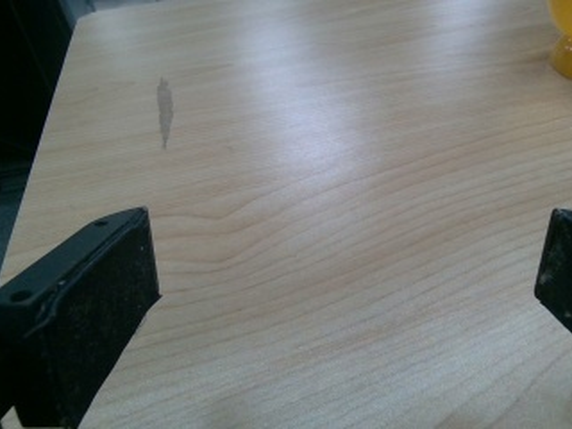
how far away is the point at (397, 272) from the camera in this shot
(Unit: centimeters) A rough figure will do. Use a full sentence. The camera sees the point at (397, 272) at a depth of 16 cm.
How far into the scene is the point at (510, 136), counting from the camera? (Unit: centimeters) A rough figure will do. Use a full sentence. The point at (510, 136) lies at roughly 21 cm from the camera.
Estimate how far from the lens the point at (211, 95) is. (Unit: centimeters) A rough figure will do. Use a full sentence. Looking through the camera, the point at (211, 95) is about 27 cm away.
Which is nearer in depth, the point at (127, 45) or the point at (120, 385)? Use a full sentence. Comparing how far the point at (127, 45) and the point at (120, 385) are from the camera, the nearer is the point at (120, 385).
